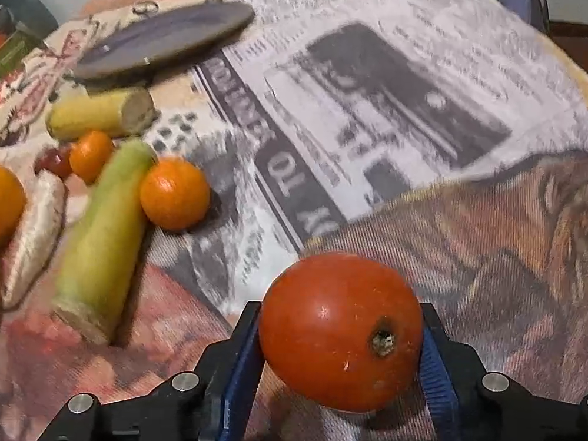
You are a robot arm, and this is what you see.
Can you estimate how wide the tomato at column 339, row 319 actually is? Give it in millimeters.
I'd estimate 46 mm.
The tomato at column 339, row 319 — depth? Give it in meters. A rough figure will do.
Roughly 0.09 m.
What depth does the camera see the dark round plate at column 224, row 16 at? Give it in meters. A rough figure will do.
Around 0.31 m.
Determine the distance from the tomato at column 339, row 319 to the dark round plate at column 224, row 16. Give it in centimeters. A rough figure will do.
That's roughly 34 cm.
